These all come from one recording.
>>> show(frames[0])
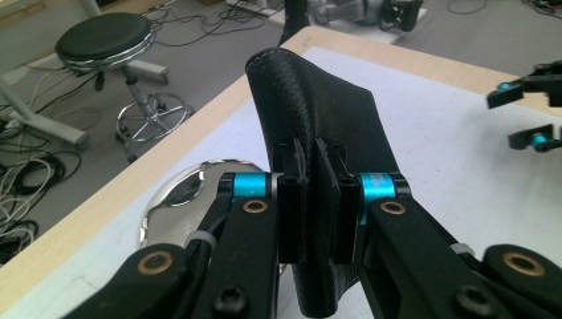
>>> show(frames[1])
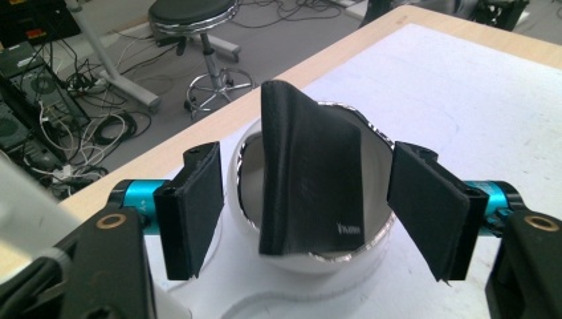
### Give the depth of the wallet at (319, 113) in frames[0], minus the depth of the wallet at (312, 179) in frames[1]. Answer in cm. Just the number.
-5.1

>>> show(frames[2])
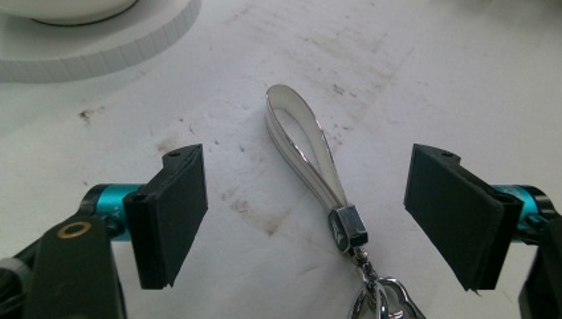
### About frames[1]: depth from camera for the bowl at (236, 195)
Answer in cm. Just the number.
19.6

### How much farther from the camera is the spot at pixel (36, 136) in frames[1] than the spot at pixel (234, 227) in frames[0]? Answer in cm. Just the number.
107.2

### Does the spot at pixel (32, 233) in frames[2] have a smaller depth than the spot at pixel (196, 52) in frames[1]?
yes

